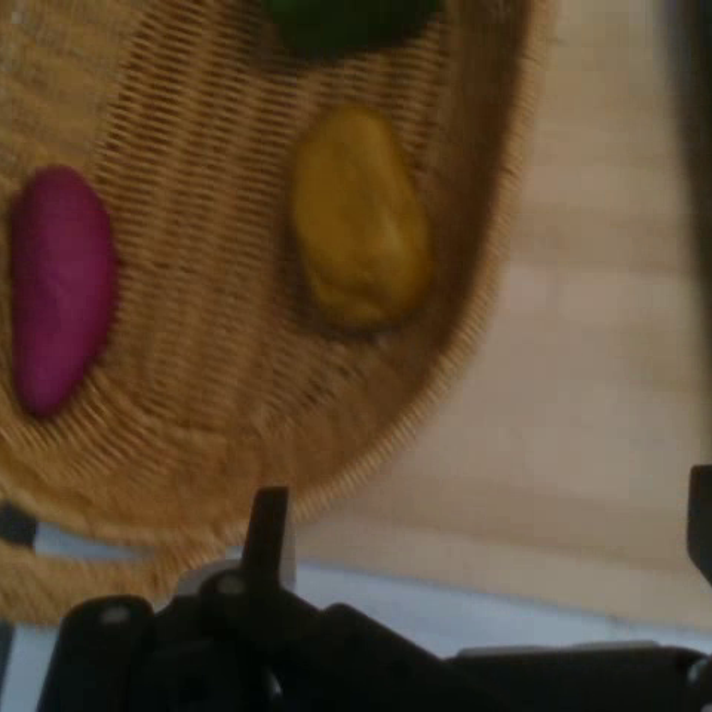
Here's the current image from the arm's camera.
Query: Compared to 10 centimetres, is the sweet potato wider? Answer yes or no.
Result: No.
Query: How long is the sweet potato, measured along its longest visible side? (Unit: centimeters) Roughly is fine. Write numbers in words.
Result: Eleven centimetres.
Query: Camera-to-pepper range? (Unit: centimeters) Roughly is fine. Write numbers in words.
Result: Forty-one centimetres.
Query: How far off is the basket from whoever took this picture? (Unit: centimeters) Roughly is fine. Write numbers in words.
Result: Forty-two centimetres.
